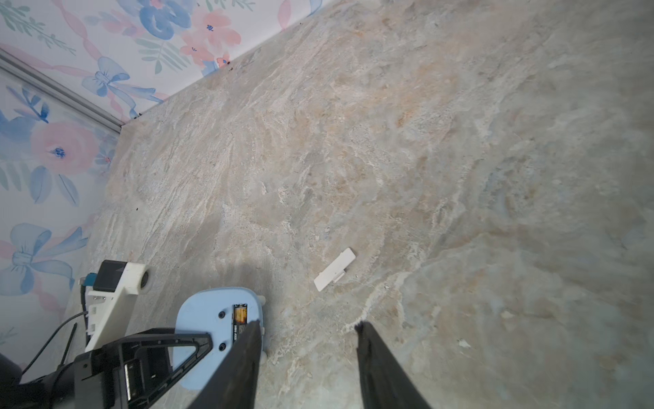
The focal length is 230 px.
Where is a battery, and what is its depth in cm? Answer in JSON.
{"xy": [239, 315], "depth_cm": 25.5}
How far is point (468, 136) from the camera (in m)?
0.260
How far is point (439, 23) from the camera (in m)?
0.326
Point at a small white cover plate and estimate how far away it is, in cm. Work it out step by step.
Pixel: (334, 269)
Endpoints: (316, 288), (354, 252)
Apparent span = sqrt((354 - 316)^2 + (288 - 252)^2) = 52 px
Actual span ≈ 5.9 cm
Depth = focal length * actual span / apparent span = 230 * 5.9 / 52 = 26.1 cm
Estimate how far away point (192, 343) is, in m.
0.233
